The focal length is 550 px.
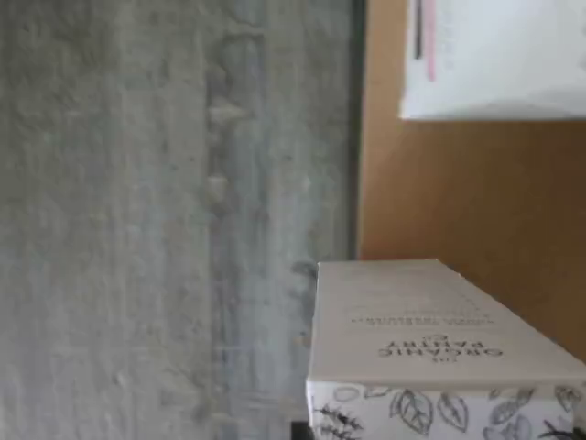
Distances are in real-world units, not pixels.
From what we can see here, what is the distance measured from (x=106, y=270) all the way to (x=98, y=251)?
1.4 centimetres

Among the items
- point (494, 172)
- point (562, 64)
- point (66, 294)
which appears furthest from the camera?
point (66, 294)

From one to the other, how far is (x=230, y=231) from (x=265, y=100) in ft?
0.296

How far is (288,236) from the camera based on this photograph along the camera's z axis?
0.378m

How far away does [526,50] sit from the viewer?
14.8 centimetres

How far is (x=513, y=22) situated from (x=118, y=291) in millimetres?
303

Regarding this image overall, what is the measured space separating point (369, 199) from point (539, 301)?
0.373 feet

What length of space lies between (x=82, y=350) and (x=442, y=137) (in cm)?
27.4

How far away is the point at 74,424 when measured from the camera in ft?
1.274

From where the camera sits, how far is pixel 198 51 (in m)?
0.354

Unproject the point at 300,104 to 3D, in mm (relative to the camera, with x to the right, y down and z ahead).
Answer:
(0, -83, 365)

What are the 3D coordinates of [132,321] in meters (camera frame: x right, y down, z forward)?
(-0.115, 0.062, 0.379)

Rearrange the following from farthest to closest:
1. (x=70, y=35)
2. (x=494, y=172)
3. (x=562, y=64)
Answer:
(x=70, y=35), (x=494, y=172), (x=562, y=64)

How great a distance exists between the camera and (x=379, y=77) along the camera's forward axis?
297 mm

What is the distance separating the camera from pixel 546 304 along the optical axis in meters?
0.316

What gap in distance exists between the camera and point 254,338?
1.272 feet

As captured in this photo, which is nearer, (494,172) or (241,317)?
(494,172)

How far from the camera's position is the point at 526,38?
0.482ft

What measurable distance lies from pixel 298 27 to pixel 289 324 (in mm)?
199

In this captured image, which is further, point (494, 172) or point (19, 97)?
point (19, 97)

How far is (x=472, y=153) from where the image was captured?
30.2cm

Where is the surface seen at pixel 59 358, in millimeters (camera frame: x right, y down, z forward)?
(-164, 88, 380)

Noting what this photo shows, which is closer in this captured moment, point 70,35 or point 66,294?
point 70,35
